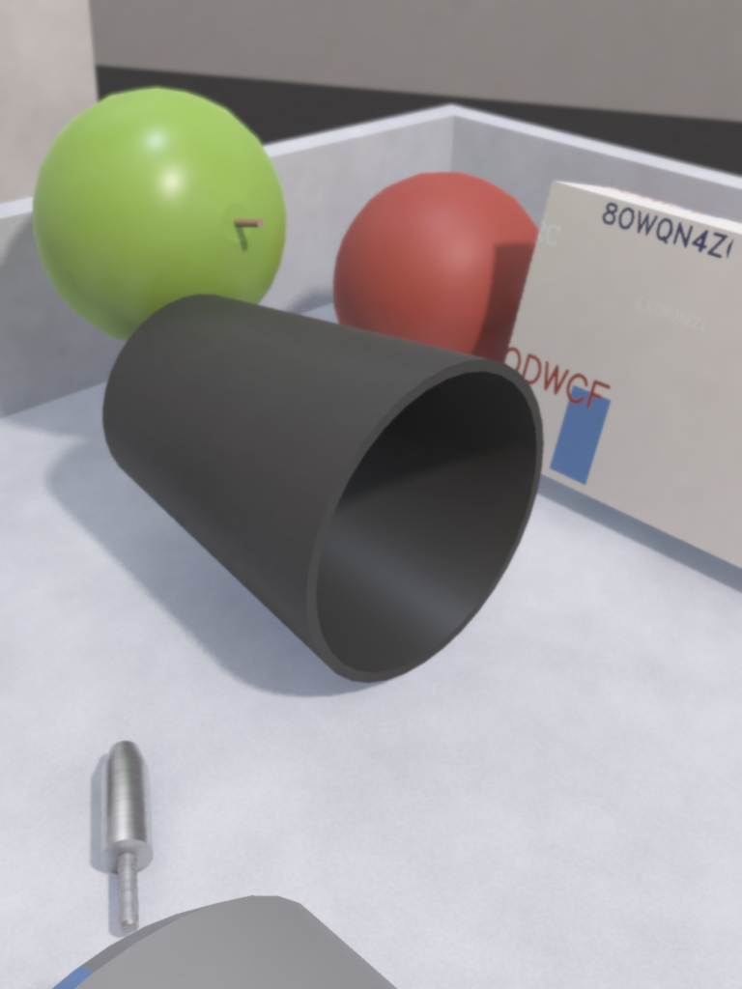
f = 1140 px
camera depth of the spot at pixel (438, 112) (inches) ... 21
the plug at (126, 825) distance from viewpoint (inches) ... 9
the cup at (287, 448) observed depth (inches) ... 10
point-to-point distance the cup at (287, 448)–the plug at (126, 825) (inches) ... 4
